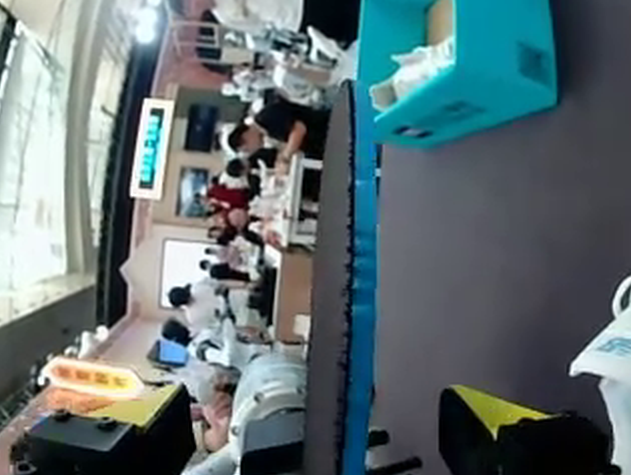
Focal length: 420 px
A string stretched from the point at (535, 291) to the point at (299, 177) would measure 8 ft.
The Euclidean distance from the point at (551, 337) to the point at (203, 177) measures 22 ft.
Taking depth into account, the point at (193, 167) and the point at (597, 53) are 22 ft apart.
